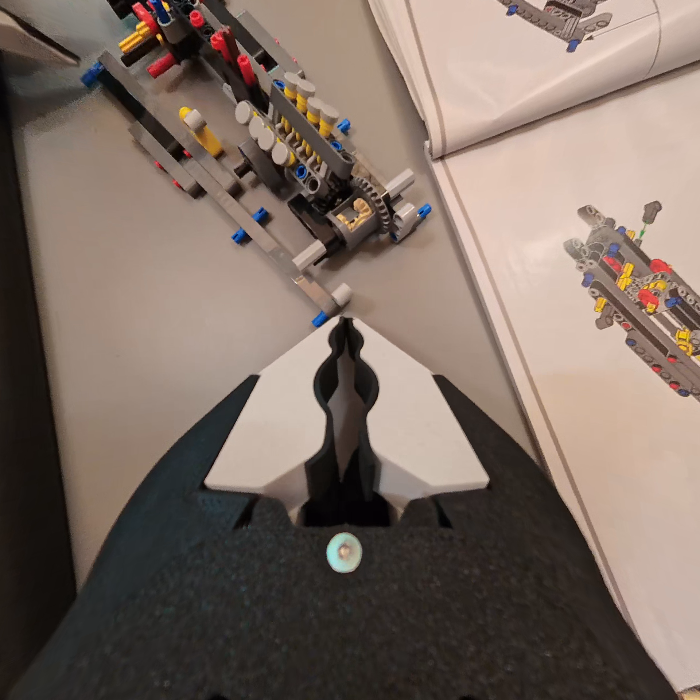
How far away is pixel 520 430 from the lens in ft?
0.47

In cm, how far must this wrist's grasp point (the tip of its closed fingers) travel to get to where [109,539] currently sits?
11.8

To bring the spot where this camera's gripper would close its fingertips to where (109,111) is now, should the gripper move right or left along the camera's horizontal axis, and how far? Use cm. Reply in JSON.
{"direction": "left", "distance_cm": 14.3}

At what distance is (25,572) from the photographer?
143mm

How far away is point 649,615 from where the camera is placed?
13.0cm

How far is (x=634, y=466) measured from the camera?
13.5cm

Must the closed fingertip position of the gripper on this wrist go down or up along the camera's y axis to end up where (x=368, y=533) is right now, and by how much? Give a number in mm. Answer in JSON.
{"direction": "down", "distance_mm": 48}

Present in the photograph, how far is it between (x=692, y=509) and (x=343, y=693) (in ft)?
0.60

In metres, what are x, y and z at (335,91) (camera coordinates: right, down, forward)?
(-0.008, -0.144, 0.164)

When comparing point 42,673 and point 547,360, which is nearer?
point 42,673

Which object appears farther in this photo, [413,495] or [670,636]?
[670,636]

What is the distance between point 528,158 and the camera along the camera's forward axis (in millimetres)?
148

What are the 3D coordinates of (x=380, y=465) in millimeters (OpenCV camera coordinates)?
(7, 27, 69)

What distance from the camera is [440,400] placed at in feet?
0.28

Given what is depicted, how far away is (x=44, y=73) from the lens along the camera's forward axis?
0.18 metres

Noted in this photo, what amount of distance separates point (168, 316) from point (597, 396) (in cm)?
22.3

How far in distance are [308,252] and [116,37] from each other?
0.19 metres

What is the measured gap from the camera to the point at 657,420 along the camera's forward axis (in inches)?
5.33

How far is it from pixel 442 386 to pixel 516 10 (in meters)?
0.20

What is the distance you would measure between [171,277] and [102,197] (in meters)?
0.07

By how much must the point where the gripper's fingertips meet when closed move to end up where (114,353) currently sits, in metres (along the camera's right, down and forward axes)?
(-0.131, 0.017, 0.012)

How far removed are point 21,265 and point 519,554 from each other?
261 mm

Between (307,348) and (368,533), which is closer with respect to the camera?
(368,533)

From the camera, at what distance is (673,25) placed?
0.13 meters

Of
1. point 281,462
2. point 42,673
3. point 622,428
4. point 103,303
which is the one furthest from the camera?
point 103,303

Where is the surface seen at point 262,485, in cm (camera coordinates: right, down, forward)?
(-1.9, 2.9, 6.4)

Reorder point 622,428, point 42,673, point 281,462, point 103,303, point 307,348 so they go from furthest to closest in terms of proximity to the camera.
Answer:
point 103,303 > point 622,428 > point 307,348 > point 281,462 > point 42,673
